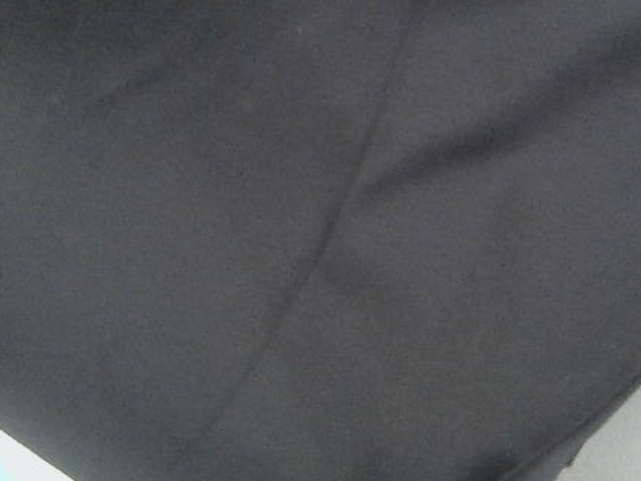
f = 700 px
Using depth, how far is the surface at 605,87 from the shirt fabric located at 355,187?
Answer:
The surface at 605,87 and the shirt fabric located at 355,187 are 0.084 meters apart.
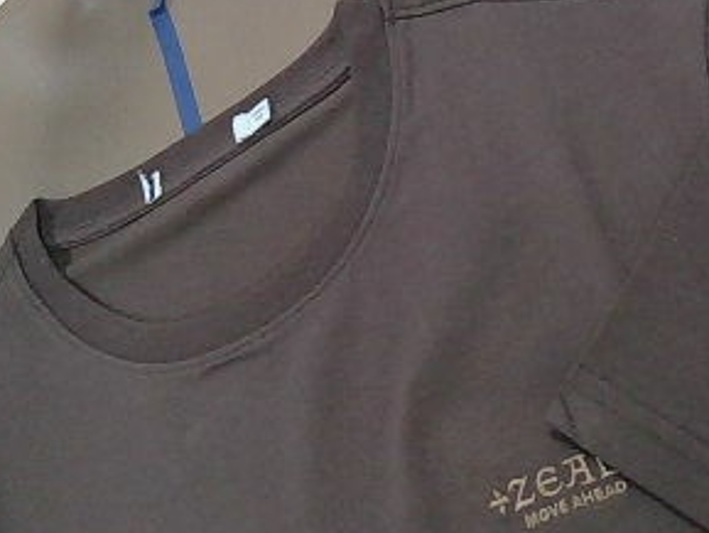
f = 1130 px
Using depth, how far is the surface at 229,232 from the surface at 563,264?
Answer:
The surface at 229,232 and the surface at 563,264 are 0.145 meters apart.
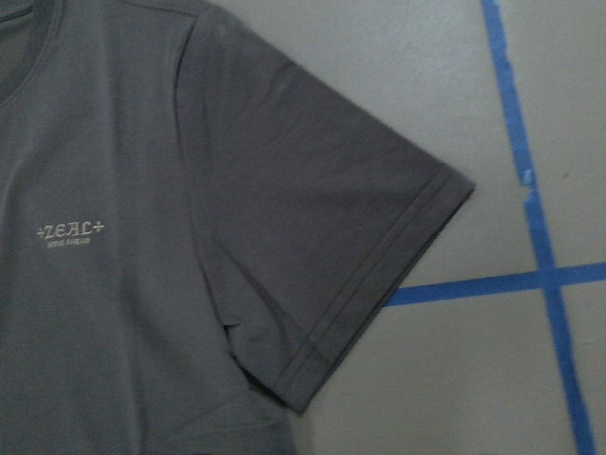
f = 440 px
Using depth, how far is the surface at 225,290 from the pale chest logo located at 68,232?
Answer:
The surface at 225,290 and the pale chest logo located at 68,232 are 0.127 meters apart.
